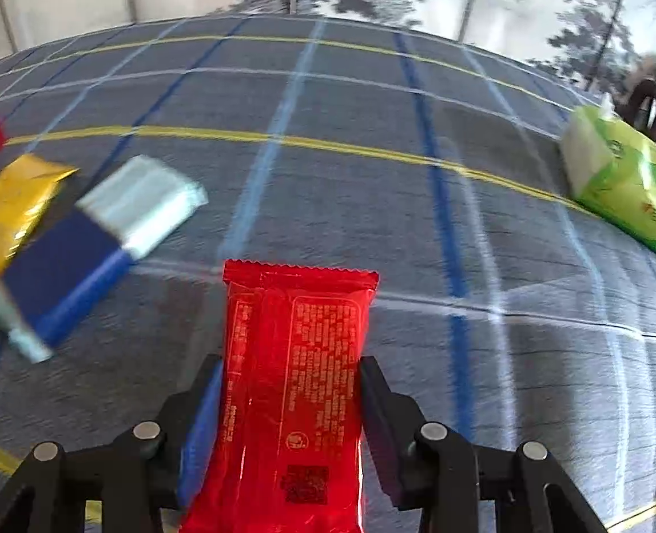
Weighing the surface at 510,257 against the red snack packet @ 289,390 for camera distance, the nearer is the red snack packet @ 289,390.
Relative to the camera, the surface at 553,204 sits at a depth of 21.3 centimetres.
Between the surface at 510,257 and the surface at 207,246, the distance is 15.7 centimetres.
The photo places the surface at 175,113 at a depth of 22.6 centimetres.
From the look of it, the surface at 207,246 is 15.8 centimetres from the camera.
